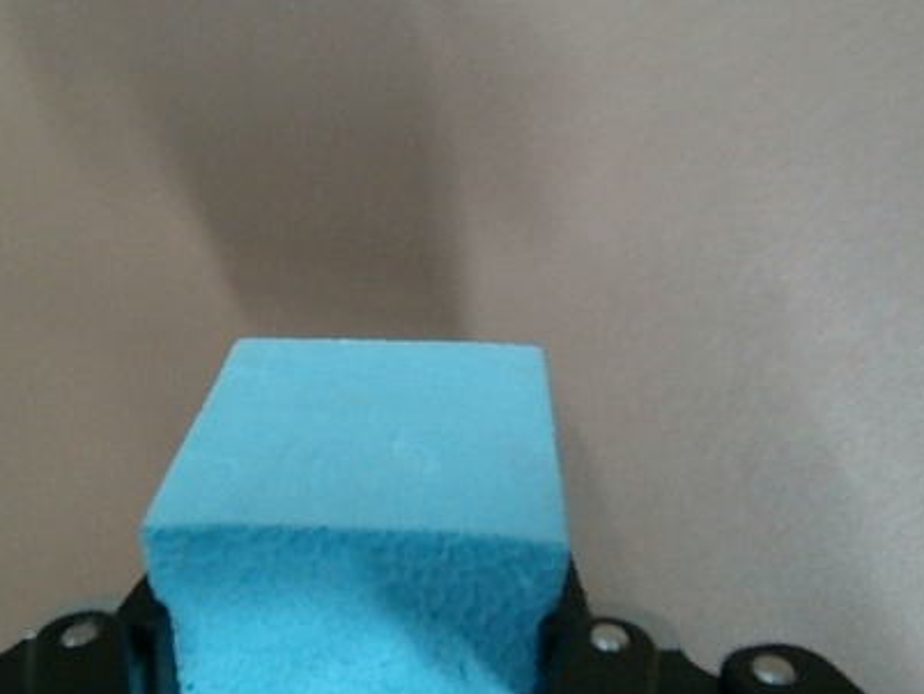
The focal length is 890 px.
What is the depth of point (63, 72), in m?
0.254
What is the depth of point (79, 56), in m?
0.252
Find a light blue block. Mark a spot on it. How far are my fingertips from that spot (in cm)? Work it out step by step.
Where the fingertips would meet: pixel (374, 585), depth ≈ 16.4 cm
Light blue block: pixel (355, 531), depth ≈ 11.6 cm
Forward = object depth − fingertip depth = 11.6 − 16.4 = -4.8 cm
Right of the fingertips ≈ 0.1 cm
Down from the fingertips ≈ -2.5 cm
Total distance = √(forward² + right² + down²) = √((-4.8)² + 0.1² + (-2.5)²) = 5.4 cm
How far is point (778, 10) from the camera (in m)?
0.215
